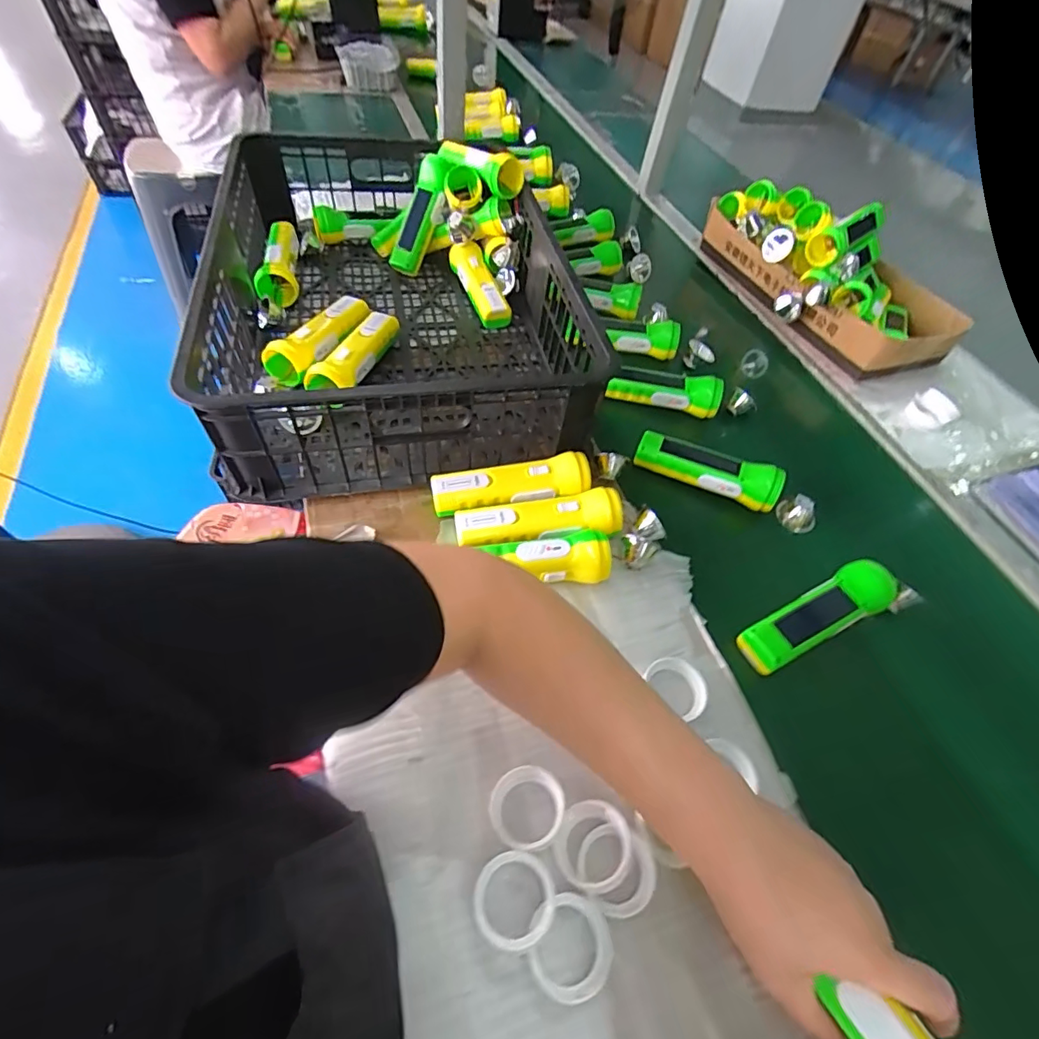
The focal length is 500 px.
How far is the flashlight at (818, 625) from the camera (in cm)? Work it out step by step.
Endpoints: (744, 656), (893, 574)
True size: about 16.2 cm
Size in pixels = sqrt((893 - 744)^2 + (656 - 574)^2) = 170 px
Distance from the camera = focal length * true size / size in pixels = 500 * 16.2 / 170 = 47.6 cm
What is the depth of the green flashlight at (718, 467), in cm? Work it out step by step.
Endpoints: (637, 446), (782, 494)
True size: about 17.7 cm
Size in pixels = sqrt((782 - 637)^2 + (494 - 446)^2) = 153 px
Distance from the camera = focal length * true size / size in pixels = 500 * 17.7 / 153 = 57.8 cm
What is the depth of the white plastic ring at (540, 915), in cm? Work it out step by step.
Endpoints: (513, 850), (513, 954)
True size: about 7.0 cm
Size in pixels = 954 - 850 = 104 px
Distance from the camera = focal length * true size / size in pixels = 500 * 7.0 / 104 = 33.7 cm
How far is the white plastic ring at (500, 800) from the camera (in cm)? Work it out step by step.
Endpoints: (528, 764), (528, 852)
True size: about 6.5 cm
Size in pixels = 852 - 764 = 88 px
Distance from the camera = focal length * true size / size in pixels = 500 * 6.5 / 88 = 36.9 cm
